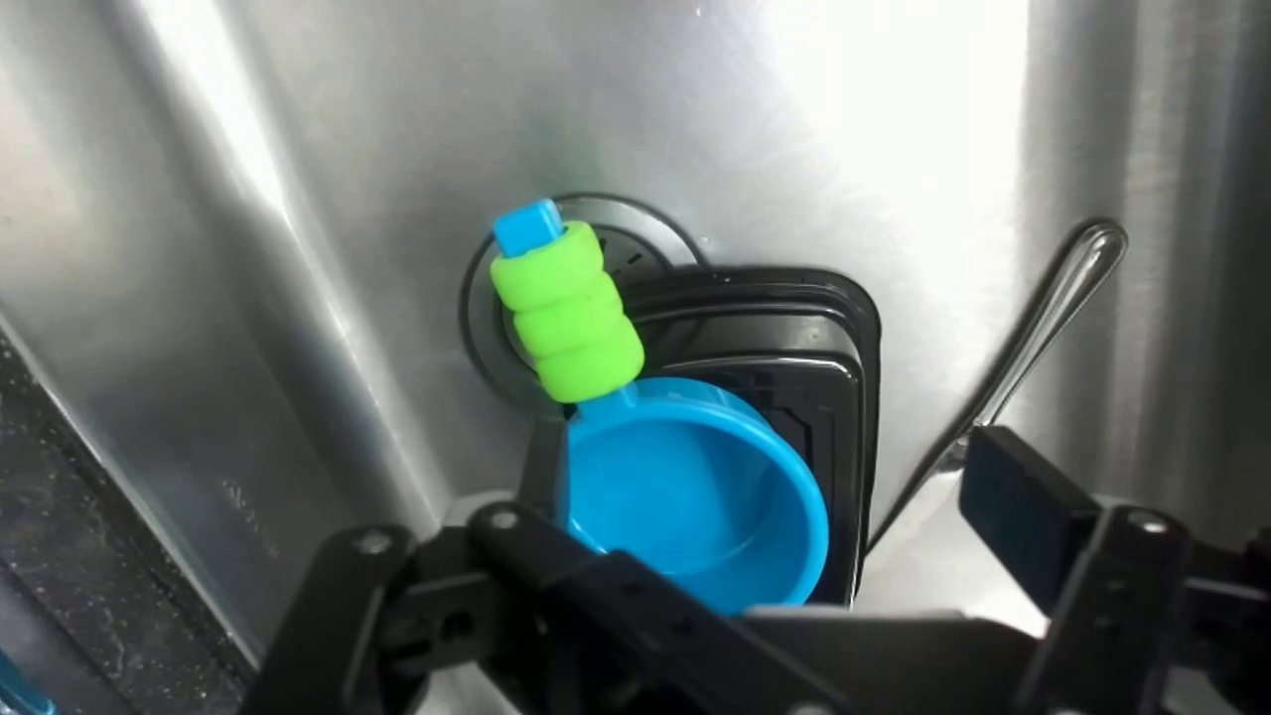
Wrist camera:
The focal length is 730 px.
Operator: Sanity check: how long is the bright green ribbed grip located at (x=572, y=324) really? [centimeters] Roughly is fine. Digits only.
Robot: 5
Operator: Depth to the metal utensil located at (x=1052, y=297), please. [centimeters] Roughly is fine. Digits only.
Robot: 33
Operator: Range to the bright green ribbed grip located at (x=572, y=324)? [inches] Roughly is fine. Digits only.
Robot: 9
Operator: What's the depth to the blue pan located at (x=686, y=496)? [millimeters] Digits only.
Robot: 298
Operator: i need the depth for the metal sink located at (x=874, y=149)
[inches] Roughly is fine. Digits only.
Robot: 12
